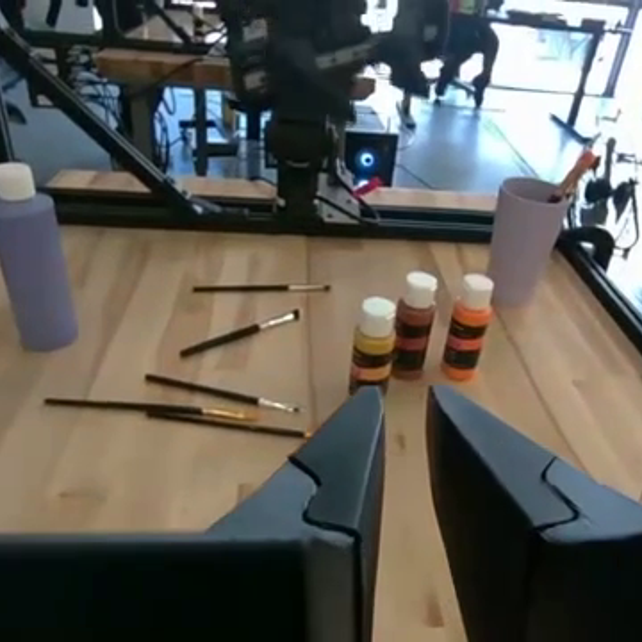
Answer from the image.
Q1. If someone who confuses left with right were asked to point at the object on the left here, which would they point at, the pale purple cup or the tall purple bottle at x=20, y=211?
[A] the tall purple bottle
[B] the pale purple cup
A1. [B]

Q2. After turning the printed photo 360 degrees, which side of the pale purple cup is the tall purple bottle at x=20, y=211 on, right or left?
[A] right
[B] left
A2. [B]

